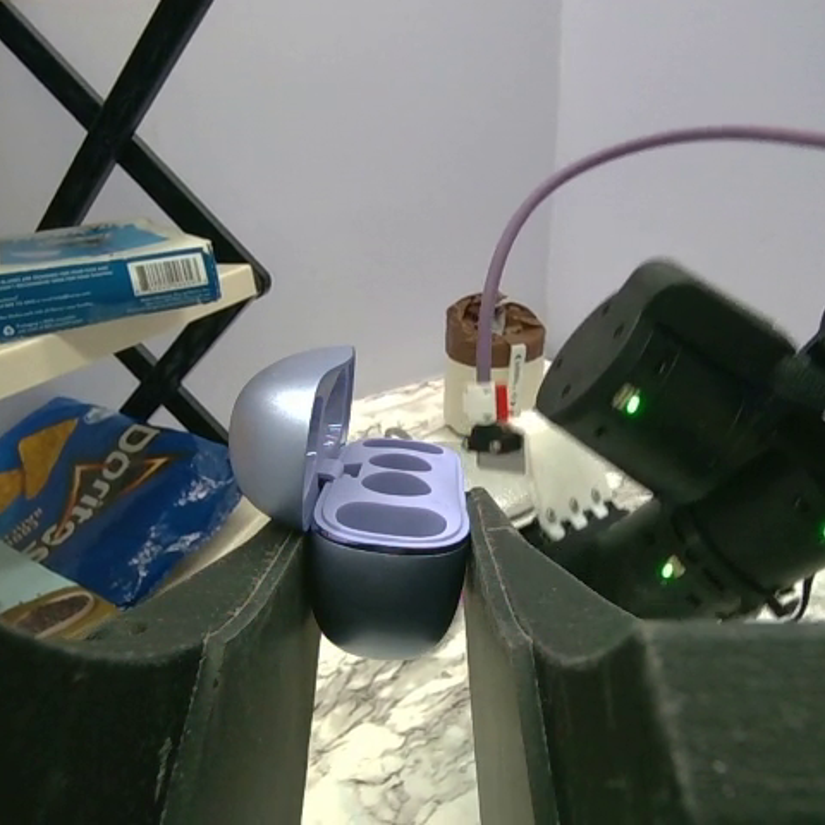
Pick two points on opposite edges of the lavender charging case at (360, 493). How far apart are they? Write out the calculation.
Real span ≈ 5.5 cm
Opposite edges: (284, 359), (442, 635)
Span in the image = √((442 − 284)² + (635 − 359)²) = 318 px
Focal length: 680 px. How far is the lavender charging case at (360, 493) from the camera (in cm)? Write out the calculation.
Distance from the camera = focal length × real span / span in the image = 680 × 5.5 / 318 = 11.8 cm
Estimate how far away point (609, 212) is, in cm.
88.5
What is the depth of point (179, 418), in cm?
59.2
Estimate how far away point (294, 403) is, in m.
0.109
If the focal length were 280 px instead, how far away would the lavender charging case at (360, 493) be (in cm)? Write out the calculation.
Distance from the camera = focal length × real span / span in the image = 280 × 5.5 / 318 = 4.8 cm
